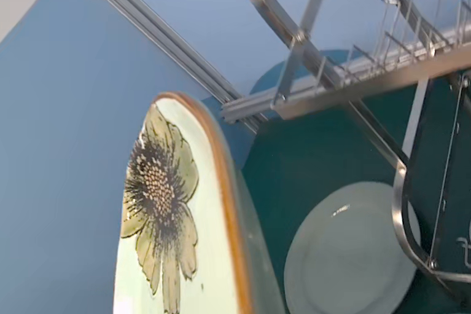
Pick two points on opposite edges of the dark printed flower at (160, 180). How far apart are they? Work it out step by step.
Physical size ≈ 7.4 cm
Edges: (157, 291), (162, 114)
Size in the image = sqrt((162 - 157)^2 + (291 - 114)^2) = 177 px
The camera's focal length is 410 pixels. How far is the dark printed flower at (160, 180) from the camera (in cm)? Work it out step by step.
Distance = focal length * physical size / size in the image = 410 * 7.4 / 177 = 17.1 cm
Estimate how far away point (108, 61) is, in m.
0.807
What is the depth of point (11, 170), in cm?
68.6
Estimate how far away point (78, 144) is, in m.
0.759
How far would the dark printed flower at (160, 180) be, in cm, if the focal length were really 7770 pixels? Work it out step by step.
Distance = focal length * physical size / size in the image = 7770 * 7.4 / 177 = 324.8 cm
